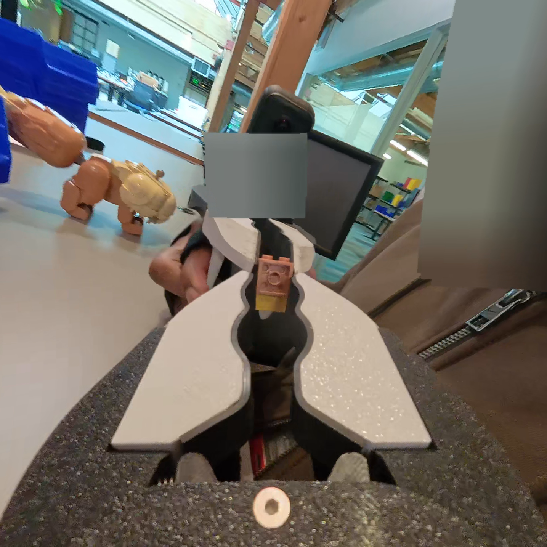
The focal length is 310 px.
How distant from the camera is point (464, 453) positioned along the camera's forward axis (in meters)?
0.058

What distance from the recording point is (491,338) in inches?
6.49

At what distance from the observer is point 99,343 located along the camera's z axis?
217 millimetres

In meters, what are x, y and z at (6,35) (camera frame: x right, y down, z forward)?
(-0.575, -0.504, 0.713)

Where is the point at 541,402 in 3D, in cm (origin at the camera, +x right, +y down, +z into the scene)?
(11.7, 5.7, 12.9)

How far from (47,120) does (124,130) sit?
1.506 metres

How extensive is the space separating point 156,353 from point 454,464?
7.5 cm

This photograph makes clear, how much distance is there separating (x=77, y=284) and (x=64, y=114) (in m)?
0.820

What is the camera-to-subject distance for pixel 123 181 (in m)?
0.379

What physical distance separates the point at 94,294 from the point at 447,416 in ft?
0.904

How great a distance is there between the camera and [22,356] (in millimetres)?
182

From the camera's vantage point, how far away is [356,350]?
0.084 m

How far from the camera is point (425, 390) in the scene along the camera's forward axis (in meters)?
0.072

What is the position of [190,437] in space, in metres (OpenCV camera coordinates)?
(-0.017, 0.035, 0.061)

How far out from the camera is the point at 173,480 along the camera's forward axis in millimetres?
60

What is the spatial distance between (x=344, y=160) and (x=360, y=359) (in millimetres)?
892

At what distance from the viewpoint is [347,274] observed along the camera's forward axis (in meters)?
0.379

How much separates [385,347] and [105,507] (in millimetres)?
73
